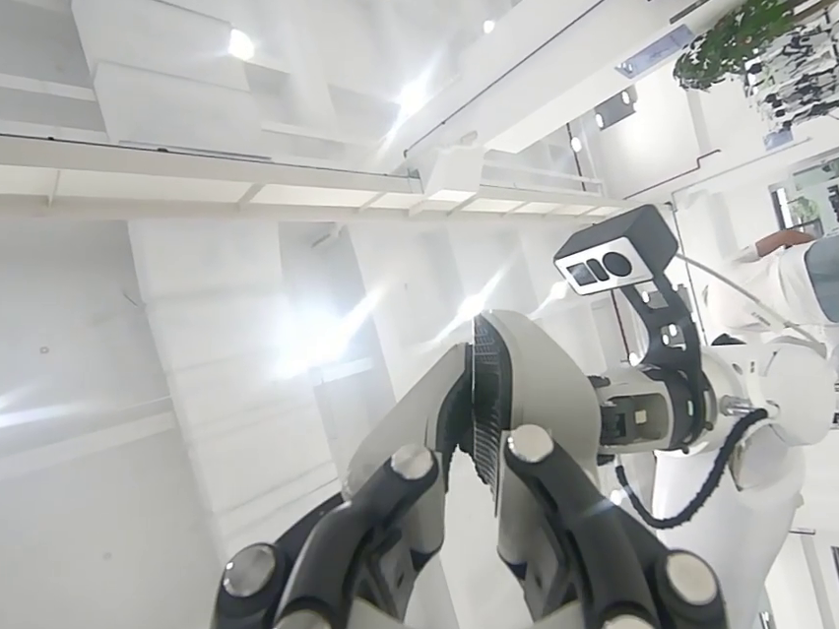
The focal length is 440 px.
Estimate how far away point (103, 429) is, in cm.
413.2
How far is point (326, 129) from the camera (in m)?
5.004
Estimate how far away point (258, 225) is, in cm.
494.0
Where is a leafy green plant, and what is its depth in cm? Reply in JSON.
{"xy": [716, 47], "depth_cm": 467.0}
